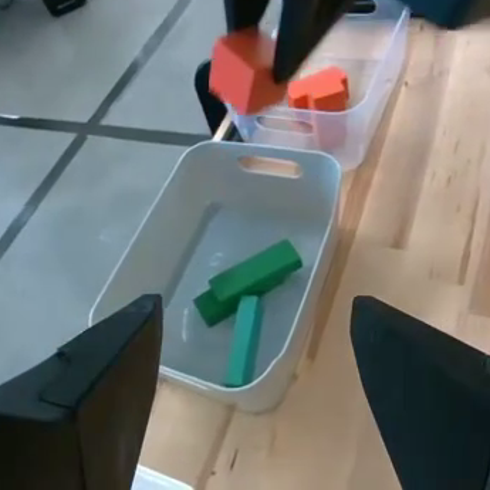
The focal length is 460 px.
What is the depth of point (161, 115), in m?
2.171
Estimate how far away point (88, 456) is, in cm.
6.0
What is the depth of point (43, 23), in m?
3.182
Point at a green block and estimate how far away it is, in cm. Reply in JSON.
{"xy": [256, 276], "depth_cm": 36.9}
